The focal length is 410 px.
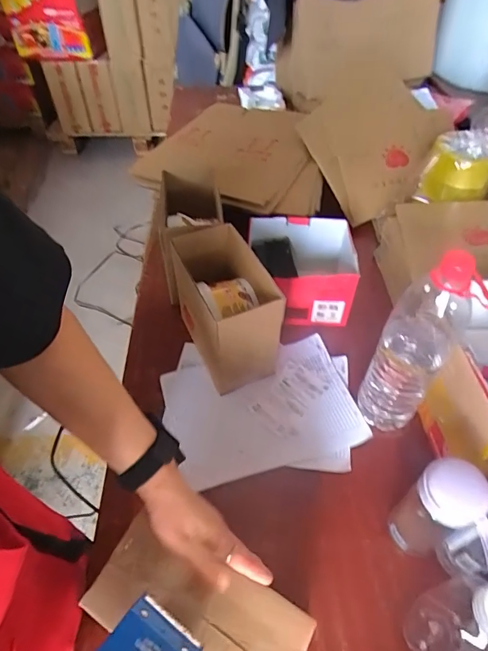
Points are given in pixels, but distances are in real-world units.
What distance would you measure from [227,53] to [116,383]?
1.53 m

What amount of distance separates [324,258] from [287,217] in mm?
112

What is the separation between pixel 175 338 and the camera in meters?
0.78

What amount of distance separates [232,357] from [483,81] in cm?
155.6

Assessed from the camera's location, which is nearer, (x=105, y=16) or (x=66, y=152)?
(x=105, y=16)

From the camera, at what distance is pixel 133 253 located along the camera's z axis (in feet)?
5.89

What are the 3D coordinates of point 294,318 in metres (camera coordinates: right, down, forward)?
(0.093, -0.012, 0.762)

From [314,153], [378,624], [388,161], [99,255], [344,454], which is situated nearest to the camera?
[378,624]

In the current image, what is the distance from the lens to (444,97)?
1187 mm

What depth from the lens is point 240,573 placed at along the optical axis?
0.38m

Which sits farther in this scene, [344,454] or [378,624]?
[344,454]

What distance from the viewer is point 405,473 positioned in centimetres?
59.6

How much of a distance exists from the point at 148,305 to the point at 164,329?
0.06 meters

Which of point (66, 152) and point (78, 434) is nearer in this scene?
point (78, 434)

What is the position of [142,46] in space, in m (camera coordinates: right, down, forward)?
(-0.517, -1.421, 2.094)

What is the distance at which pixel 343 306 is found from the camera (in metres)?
0.74

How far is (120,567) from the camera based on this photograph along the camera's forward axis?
1.298ft

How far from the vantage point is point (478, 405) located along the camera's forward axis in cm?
49.8

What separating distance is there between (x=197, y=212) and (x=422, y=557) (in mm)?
687

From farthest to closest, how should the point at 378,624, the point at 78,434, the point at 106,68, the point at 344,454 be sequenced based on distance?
the point at 106,68
the point at 344,454
the point at 378,624
the point at 78,434

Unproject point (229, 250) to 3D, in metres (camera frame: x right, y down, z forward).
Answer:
(-0.023, -0.120, 0.660)

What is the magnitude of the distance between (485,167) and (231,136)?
1.840 ft

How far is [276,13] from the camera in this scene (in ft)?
3.99
